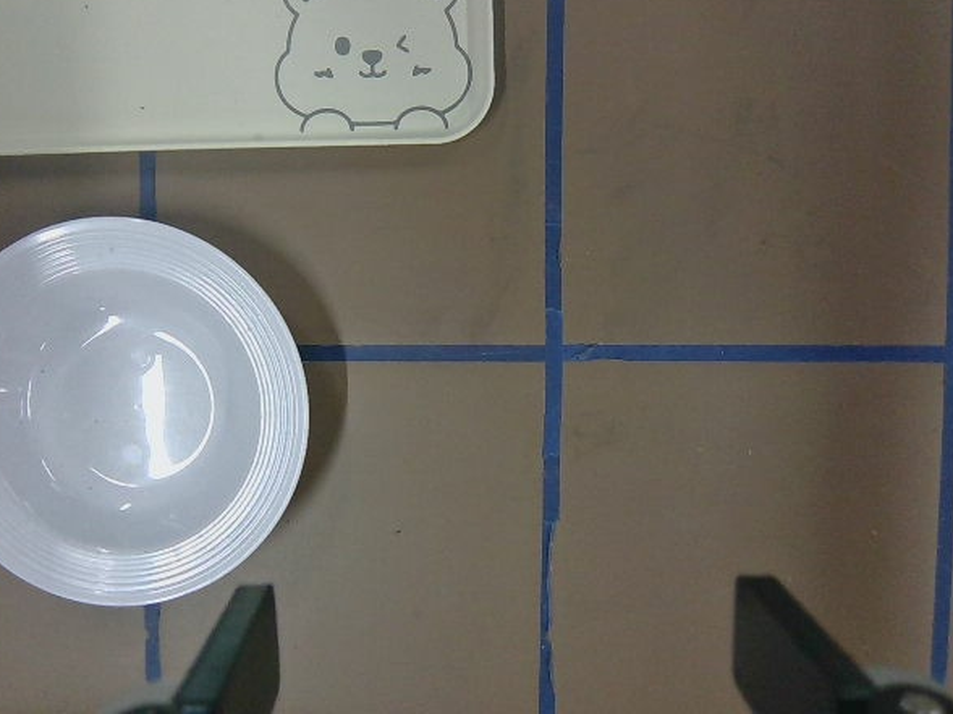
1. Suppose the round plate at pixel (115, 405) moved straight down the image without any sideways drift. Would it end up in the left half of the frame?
Yes.
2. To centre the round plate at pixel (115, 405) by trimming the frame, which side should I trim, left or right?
Right.
